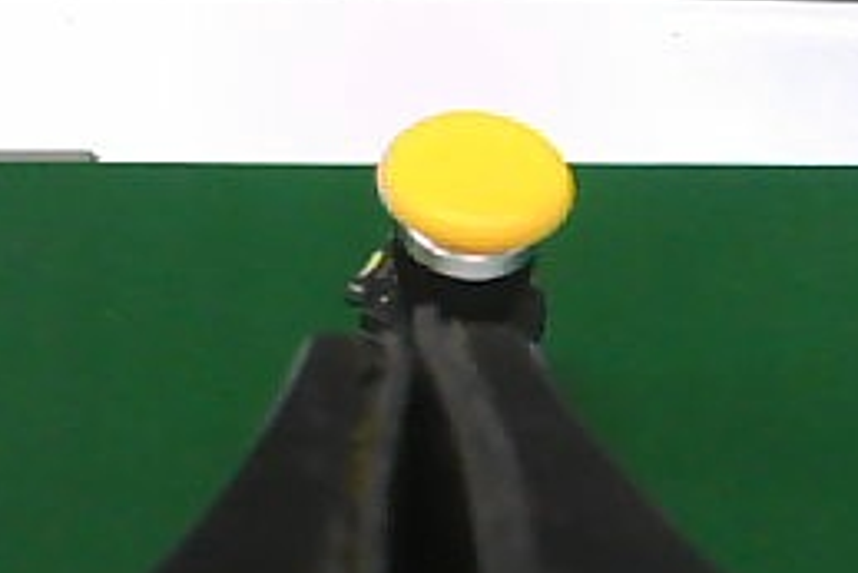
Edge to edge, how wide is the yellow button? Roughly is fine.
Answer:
The true width of the yellow button is 4cm.
